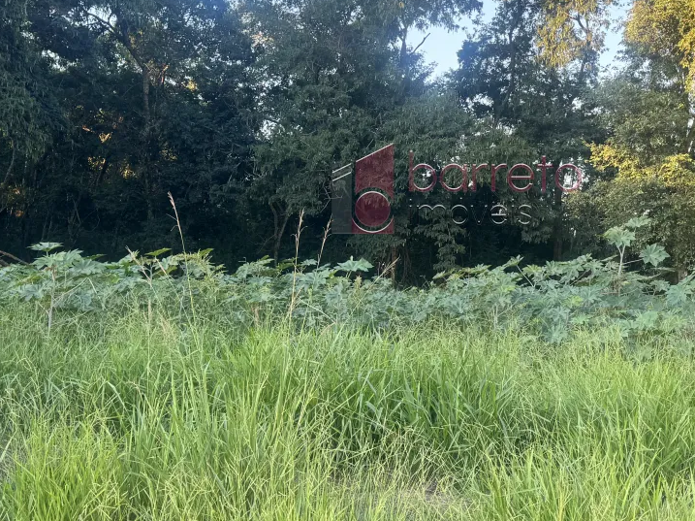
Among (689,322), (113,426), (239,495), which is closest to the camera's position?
(239,495)

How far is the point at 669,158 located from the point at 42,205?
14498 millimetres

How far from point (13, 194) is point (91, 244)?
80.7 inches

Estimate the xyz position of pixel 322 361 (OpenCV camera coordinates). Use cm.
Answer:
(-7, 32, 237)

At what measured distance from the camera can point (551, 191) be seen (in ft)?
53.1

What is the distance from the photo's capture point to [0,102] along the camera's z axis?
13273mm

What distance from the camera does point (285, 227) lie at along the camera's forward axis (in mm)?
18209

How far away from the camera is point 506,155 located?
15.1 metres

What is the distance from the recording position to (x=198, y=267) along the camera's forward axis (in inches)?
167

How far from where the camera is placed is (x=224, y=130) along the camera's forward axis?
18515mm

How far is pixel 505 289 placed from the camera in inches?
174

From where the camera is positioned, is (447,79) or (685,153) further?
(447,79)

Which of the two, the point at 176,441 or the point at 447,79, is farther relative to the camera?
the point at 447,79

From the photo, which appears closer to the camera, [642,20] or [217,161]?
[642,20]

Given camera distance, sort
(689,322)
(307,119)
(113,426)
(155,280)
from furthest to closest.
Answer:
(307,119) > (155,280) > (689,322) > (113,426)

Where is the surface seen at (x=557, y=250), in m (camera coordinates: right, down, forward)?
(5.34, -0.25, 17.28)

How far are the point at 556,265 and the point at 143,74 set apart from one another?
617 inches

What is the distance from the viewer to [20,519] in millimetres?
1684

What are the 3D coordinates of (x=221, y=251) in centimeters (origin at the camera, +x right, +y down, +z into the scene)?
(-324, -30, 1952)

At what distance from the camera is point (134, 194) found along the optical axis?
18741 millimetres

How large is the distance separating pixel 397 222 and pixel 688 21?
837cm

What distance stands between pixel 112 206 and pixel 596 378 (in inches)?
685

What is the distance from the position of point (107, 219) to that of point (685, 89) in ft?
47.0
